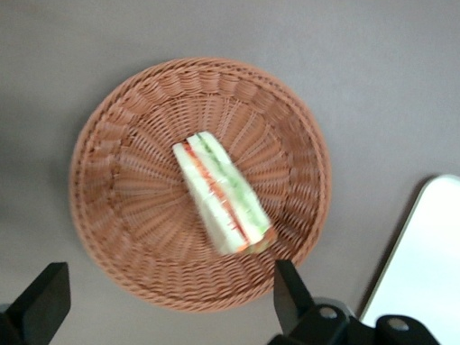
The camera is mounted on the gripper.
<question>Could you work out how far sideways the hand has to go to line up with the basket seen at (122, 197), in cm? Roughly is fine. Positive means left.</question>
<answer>10</answer>
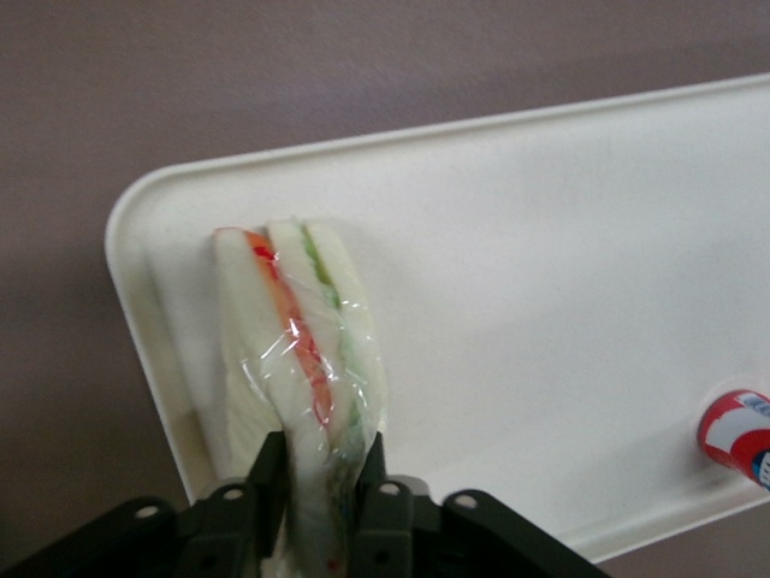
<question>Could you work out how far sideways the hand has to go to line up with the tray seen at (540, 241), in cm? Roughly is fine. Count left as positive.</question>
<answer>-9</answer>
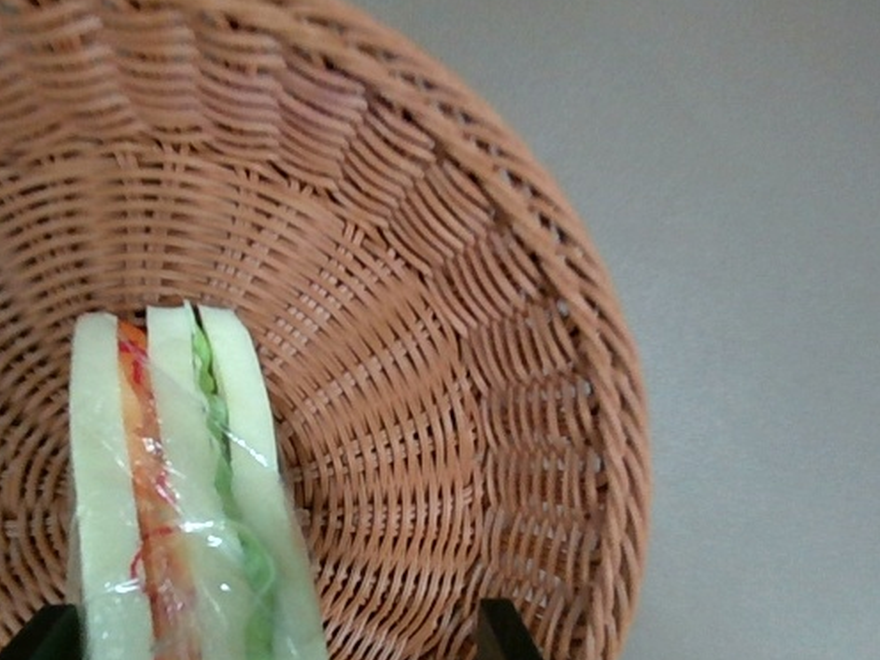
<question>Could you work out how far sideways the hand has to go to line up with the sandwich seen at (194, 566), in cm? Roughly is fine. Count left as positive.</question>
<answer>3</answer>
